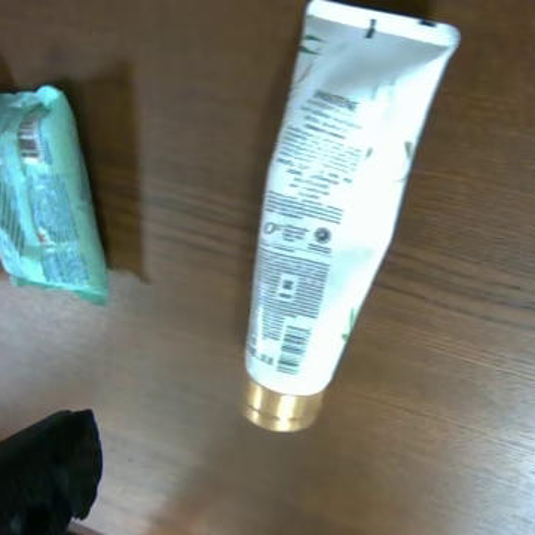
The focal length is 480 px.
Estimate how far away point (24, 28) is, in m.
0.279
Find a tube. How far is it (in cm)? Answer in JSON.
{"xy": [375, 54], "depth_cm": 20.6}
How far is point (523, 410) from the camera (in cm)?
26.6
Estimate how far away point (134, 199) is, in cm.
29.7
